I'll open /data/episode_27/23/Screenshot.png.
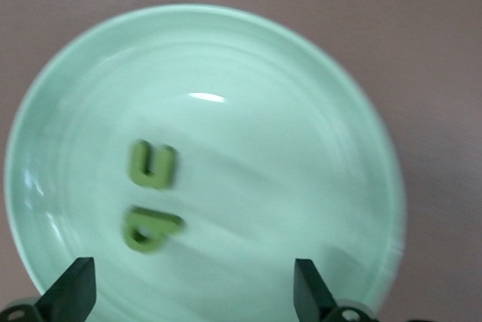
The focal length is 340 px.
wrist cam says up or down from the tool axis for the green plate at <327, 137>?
Nudge it up.
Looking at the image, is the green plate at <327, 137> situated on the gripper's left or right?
The green plate at <327, 137>? right.
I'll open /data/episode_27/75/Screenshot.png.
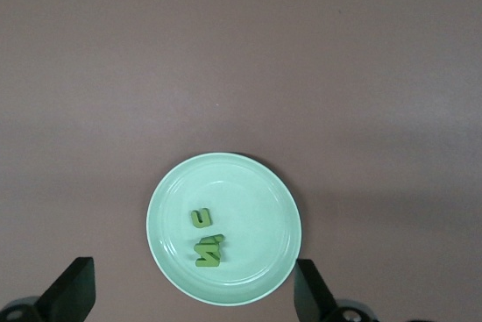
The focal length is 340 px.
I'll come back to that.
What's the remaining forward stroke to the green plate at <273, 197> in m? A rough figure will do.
It's 0.27m.
